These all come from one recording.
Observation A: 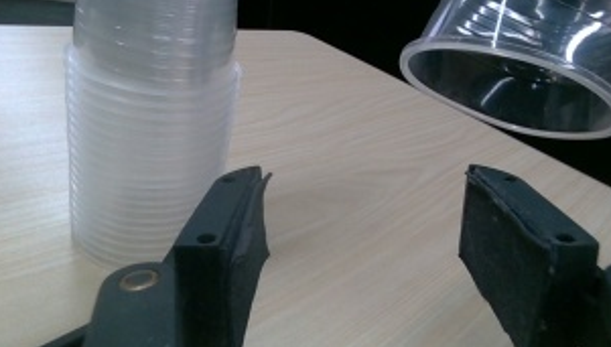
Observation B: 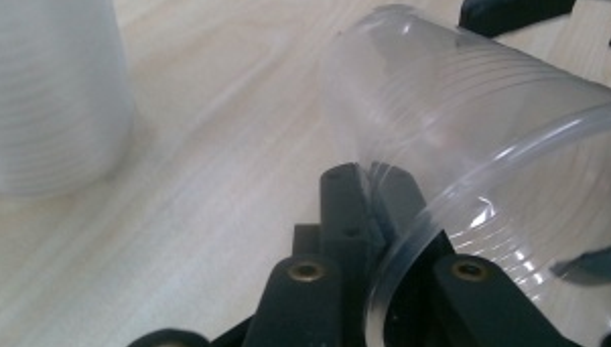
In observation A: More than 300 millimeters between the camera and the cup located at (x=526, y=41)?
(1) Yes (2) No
2
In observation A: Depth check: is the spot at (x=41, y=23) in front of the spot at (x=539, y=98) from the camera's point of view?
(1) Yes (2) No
2
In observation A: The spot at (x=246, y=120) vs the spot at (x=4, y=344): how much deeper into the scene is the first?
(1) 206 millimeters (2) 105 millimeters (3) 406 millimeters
1
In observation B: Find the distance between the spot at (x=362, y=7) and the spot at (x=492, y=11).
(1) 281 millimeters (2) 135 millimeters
2
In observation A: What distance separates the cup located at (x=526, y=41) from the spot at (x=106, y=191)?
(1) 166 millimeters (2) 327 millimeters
1
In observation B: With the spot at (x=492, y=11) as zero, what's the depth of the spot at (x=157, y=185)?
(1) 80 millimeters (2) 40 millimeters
2
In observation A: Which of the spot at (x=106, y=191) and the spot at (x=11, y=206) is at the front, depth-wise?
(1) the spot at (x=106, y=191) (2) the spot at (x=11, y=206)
1
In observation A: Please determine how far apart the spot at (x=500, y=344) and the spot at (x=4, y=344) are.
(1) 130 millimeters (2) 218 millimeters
2
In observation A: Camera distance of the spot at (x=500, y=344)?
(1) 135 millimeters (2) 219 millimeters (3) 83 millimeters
2
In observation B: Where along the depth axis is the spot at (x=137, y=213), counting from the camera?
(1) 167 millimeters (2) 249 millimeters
1
